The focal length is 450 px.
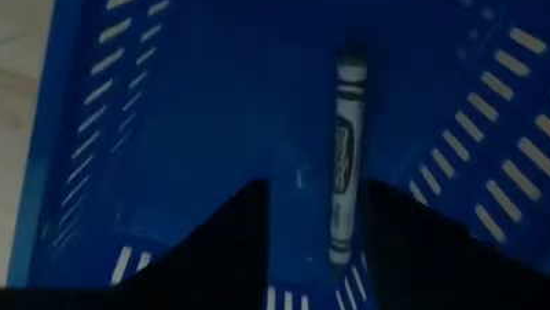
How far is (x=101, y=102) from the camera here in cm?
10.7

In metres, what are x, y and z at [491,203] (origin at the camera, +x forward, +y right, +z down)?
(0.120, 0.058, 0.013)

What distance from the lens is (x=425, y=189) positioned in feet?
0.47

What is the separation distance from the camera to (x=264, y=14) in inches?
4.88

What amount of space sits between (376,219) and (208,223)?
0.04 metres

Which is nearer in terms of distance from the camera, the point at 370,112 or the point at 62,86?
the point at 62,86

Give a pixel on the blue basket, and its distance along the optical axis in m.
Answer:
(183, 36), 0.127 m

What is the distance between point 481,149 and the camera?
125mm

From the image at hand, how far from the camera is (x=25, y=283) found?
0.10 meters

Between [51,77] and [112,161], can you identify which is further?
[112,161]

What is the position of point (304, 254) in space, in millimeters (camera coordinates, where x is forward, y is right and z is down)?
(173, 11, 38)

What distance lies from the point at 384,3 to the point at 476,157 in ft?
0.17

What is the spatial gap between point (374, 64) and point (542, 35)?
0.146 feet

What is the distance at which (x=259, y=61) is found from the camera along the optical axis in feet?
0.43

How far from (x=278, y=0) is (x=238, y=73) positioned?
2.5 centimetres

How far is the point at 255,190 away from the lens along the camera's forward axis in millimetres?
97

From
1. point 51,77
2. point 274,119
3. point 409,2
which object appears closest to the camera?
point 51,77

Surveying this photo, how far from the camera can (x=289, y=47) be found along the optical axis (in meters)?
0.13
